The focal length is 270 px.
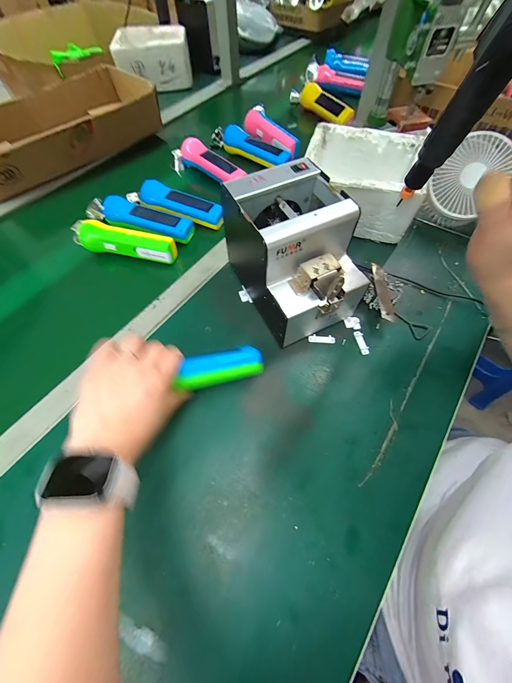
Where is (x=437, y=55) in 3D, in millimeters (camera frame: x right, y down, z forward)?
(291, -459, 435)

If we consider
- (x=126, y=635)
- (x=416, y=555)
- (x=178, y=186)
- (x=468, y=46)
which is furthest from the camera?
(x=178, y=186)

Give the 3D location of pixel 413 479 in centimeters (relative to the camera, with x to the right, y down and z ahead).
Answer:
(17.8, 15.6, 30.6)

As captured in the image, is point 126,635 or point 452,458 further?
point 452,458

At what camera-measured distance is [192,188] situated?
0.64 metres

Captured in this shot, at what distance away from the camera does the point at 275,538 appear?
0.29 meters

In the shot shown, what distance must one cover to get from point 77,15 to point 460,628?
6.070 ft

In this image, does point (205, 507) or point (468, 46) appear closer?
point (205, 507)

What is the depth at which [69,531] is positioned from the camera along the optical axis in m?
0.18

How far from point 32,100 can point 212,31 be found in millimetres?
483

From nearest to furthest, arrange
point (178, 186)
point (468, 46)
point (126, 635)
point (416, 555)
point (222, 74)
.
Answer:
point (126, 635) < point (416, 555) < point (468, 46) < point (178, 186) < point (222, 74)

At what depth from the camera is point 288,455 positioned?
32.3cm

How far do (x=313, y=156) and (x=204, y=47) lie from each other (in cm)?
61.9

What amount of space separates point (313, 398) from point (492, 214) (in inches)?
9.92

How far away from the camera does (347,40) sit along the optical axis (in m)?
0.84

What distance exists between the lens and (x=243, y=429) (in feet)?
1.09

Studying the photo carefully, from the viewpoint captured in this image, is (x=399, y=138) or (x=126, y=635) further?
(x=399, y=138)

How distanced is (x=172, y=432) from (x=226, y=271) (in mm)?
266

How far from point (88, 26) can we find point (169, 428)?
1.64 meters

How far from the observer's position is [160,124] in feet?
2.11

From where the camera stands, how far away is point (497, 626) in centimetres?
15.9

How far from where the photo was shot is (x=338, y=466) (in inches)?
12.46

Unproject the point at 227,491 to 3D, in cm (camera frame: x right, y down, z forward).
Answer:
(-3.2, 17.0, 30.6)
